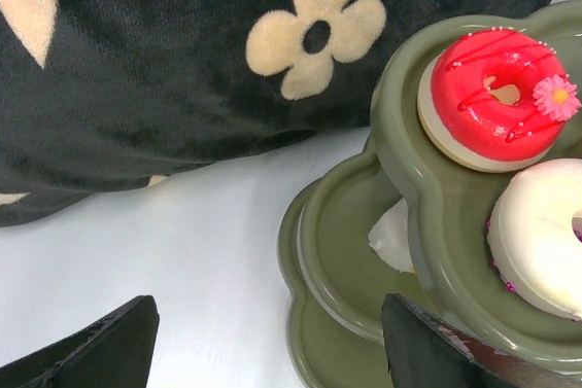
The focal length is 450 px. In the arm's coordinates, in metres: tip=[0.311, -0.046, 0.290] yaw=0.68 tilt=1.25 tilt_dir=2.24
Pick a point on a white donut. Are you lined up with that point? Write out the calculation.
White donut: at (569, 198)
Where the gripper would land if it went straight down: (259, 378)
Gap right in the picture ≈ 0.122 m
Gap up in the picture ≈ 0.046 m
Picture right, in the arm's axes = (cos(yaw), sin(yaw)) = (cos(0.68), sin(0.68)) = (0.778, 0.629)
Picture up, in the arm's axes = (-sin(yaw), cos(yaw)) = (-0.629, 0.778)
Move = gap right × picture right + gap up × picture up = 0.122 × (0.778, 0.629) + 0.046 × (-0.629, 0.778) = (0.066, 0.113) m
New position = tip + move = (0.311, -0.046) + (0.066, 0.113) = (0.377, 0.067) m
Distance to move = √(0.066² + 0.113²) = 0.131 m
Lined up (within 0.02 m)? 0.131 ≥ 0.02, so no
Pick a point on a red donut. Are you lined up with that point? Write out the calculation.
Red donut: at (493, 134)
Where the gripper would land if it went straight down: (259, 378)
Gap right in the picture ≈ 0.096 m
Gap up in the picture ≈ 0.076 m
Picture right, in the arm's axes = (cos(yaw), sin(yaw)) = (cos(0.68), sin(0.68)) = (0.778, 0.629)
Picture up, in the arm's axes = (-sin(yaw), cos(yaw)) = (-0.629, 0.778)
Move = gap right × picture right + gap up × picture up = 0.096 × (0.778, 0.629) + 0.076 × (-0.629, 0.778) = (0.027, 0.120) m
New position = tip + move = (0.311, -0.046) + (0.027, 0.120) = (0.338, 0.074) m
Distance to move = √(0.027² + 0.120²) = 0.123 m
Lined up (within 0.02 m)? 0.123 ≥ 0.02, so no
